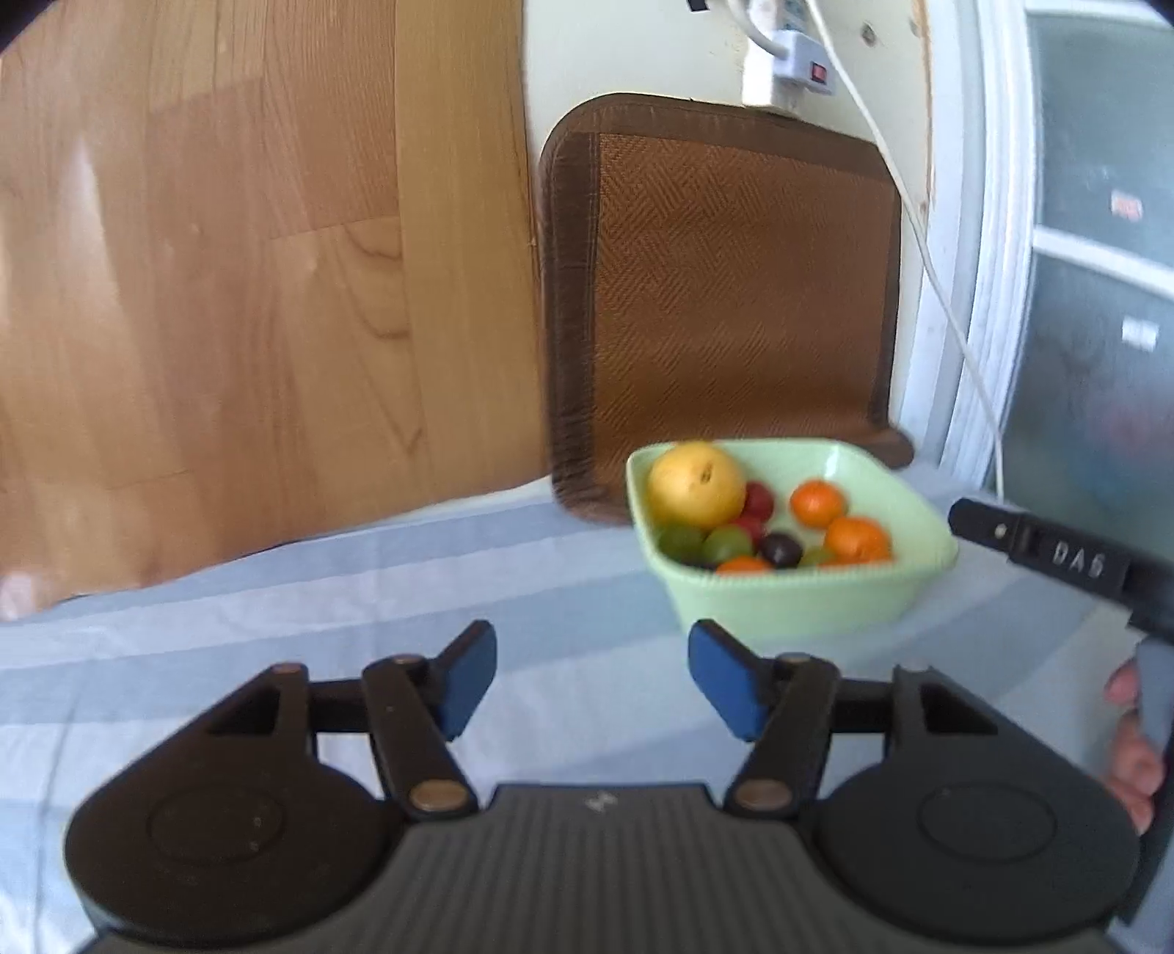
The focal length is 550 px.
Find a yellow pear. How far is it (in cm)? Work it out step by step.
Pixel: (696, 486)
Edges: (647, 476), (745, 493)
Apparent span = sqrt((745 - 647)^2 + (493 - 476)^2) = 99 px
True span: about 6.3 cm
Depth = focal length * true span / apparent span = 550 * 6.3 / 99 = 35.0 cm
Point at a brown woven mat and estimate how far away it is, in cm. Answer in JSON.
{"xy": [733, 294], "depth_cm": 41.3}
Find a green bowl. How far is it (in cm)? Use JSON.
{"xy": [788, 588], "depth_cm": 23.3}
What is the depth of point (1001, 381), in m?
0.452
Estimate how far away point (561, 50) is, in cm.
28.7
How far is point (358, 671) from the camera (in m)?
0.255
